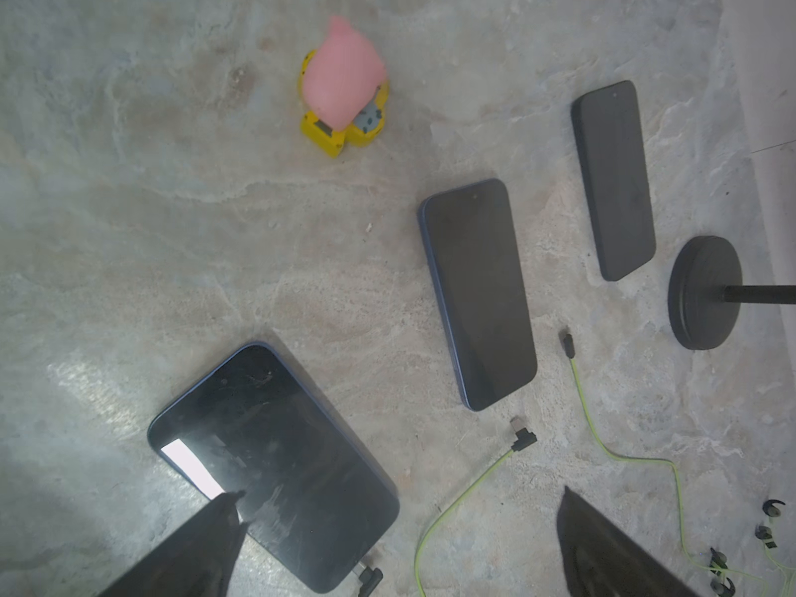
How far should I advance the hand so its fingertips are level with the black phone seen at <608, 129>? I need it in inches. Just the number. 9.7
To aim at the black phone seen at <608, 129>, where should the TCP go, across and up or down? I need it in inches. 6.7 to the right, 3.5 up
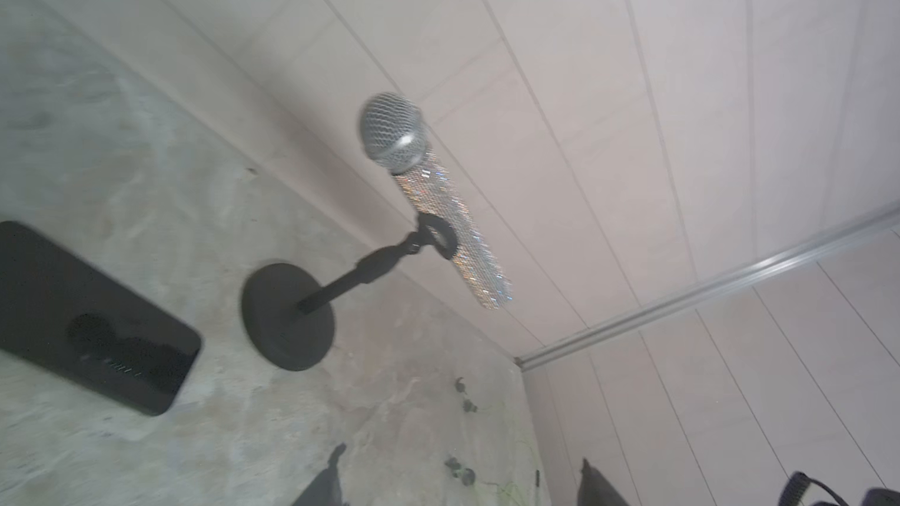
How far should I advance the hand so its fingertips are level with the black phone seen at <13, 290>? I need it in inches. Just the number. 5.8
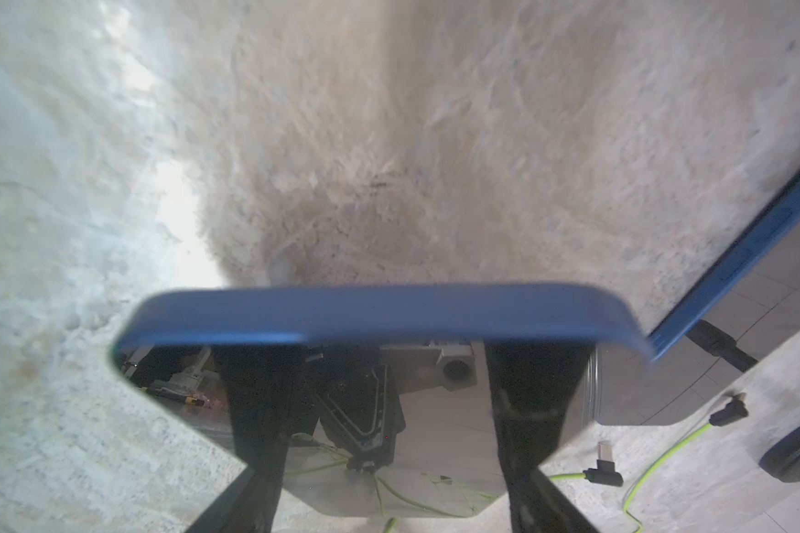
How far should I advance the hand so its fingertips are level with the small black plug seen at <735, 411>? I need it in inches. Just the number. 2.4
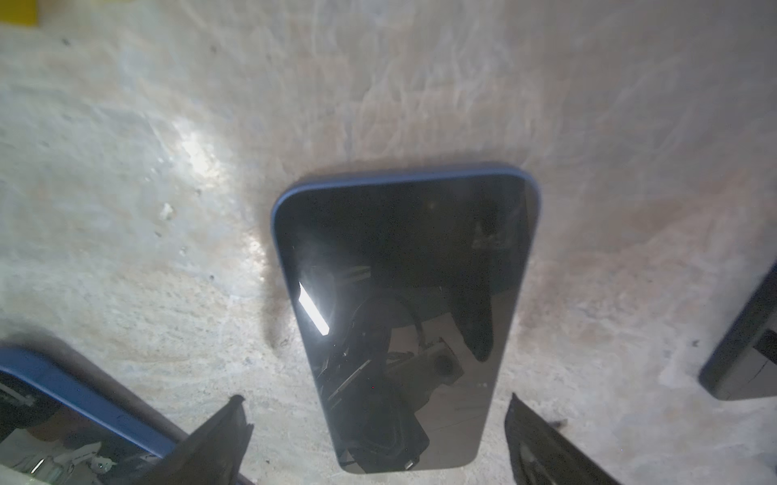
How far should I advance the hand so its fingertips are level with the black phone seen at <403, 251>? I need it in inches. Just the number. 0.5
